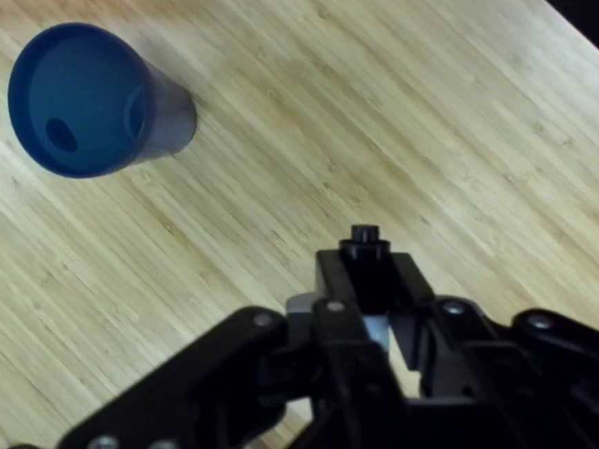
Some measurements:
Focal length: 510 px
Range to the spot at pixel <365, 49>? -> The depth is 36.9 centimetres.
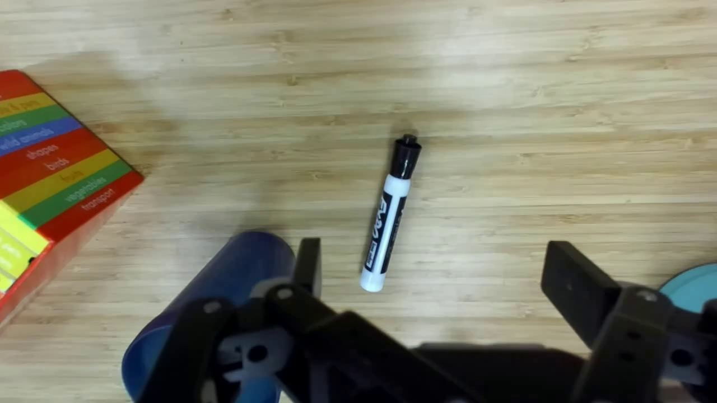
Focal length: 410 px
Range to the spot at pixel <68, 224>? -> The depth is 23.6 centimetres.
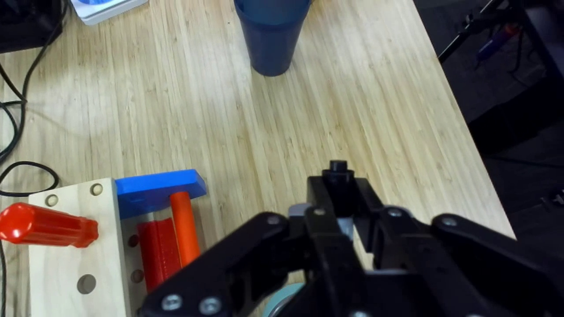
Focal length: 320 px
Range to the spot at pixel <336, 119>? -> The depth is 44.2 centimetres.
